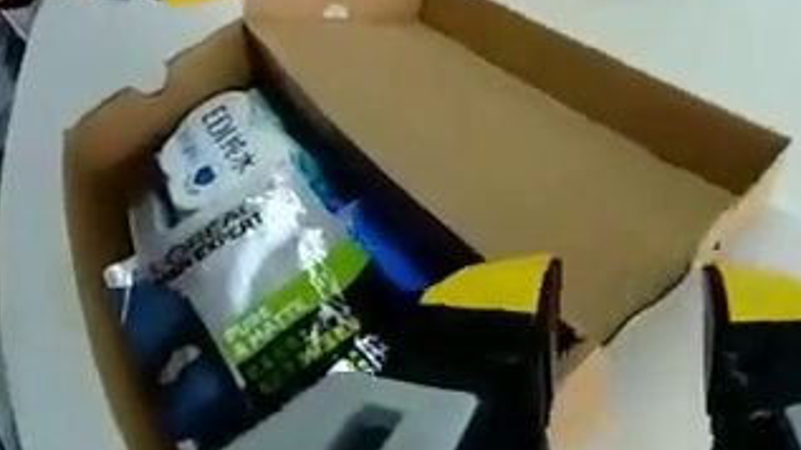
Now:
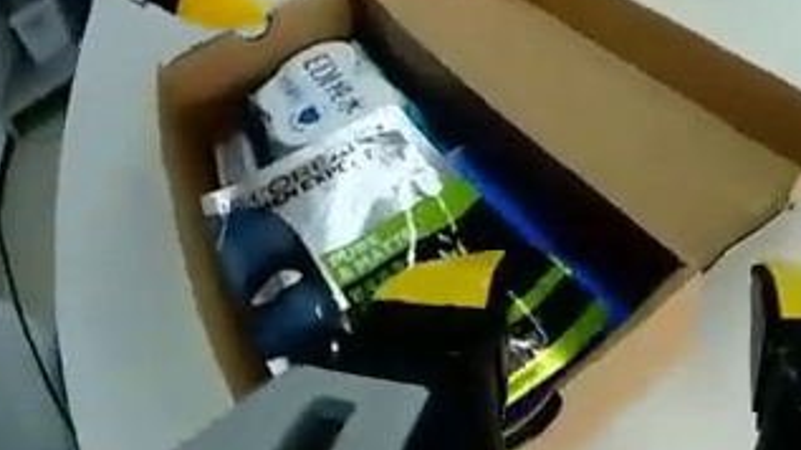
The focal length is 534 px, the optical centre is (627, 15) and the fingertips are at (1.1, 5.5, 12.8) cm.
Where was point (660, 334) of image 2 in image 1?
[573, 404]
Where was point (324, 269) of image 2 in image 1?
[221, 345]
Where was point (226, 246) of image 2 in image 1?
[129, 322]
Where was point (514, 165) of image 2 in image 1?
[405, 223]
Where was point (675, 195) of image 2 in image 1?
[590, 241]
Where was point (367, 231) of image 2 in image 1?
[259, 303]
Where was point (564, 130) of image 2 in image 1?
[468, 174]
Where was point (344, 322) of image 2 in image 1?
[246, 398]
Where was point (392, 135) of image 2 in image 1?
[282, 194]
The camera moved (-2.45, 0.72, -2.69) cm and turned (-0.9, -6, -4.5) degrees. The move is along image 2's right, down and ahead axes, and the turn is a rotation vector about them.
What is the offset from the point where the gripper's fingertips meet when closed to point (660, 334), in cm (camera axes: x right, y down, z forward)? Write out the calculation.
Match in image 1: (573, 404)
Lens distortion: too large to triangulate
Depth by eye ≈ 15.6 cm
Right of the camera ≈ 1.1 cm
Down from the camera ≈ 10.7 cm
Offset = (right, down, depth) - fingertips = (1.1, 10.7, 15.6) - (1.1, 5.5, 12.8) = (0.0, 5.2, 2.8) cm
Would closing now pinch that exact spot? no
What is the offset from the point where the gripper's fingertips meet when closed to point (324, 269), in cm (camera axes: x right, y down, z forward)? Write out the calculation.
Match in image 1: (221, 345)
Lens distortion: too large to triangulate
Depth by eye ≈ 16.7 cm
Right of the camera ≈ -11.8 cm
Down from the camera ≈ 9.9 cm
Offset = (right, down, depth) - fingertips = (-11.8, 9.9, 16.7) - (1.1, 5.5, 12.8) = (-12.9, 4.4, 3.9) cm
Would closing now pinch that exact spot? no
